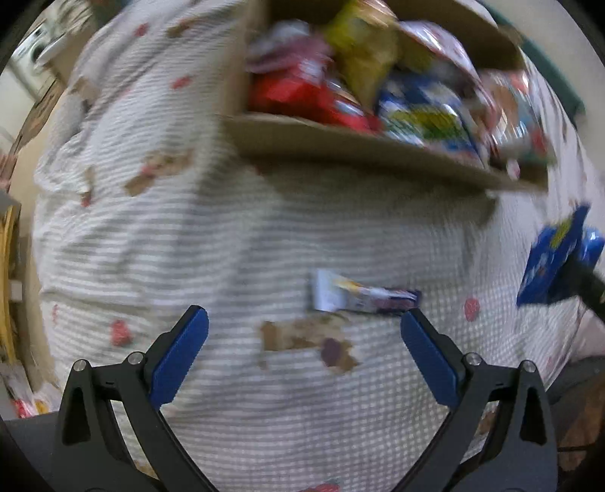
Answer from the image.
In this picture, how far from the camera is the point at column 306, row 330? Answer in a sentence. The range from the camera to the point at column 306, row 330 is 152mm.
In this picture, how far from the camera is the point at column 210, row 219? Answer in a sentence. The range from the camera to the point at column 210, row 219 is 156mm.
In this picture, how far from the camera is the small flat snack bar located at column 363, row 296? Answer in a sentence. The range from the camera to the small flat snack bar located at column 363, row 296 is 152mm.
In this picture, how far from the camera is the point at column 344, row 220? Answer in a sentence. The range from the camera to the point at column 344, row 220 is 174mm.
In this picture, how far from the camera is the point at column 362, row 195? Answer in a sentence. The range from the camera to the point at column 362, row 195 is 180mm.
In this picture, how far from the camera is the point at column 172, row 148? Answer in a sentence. The range from the camera to the point at column 172, row 148 is 173mm.
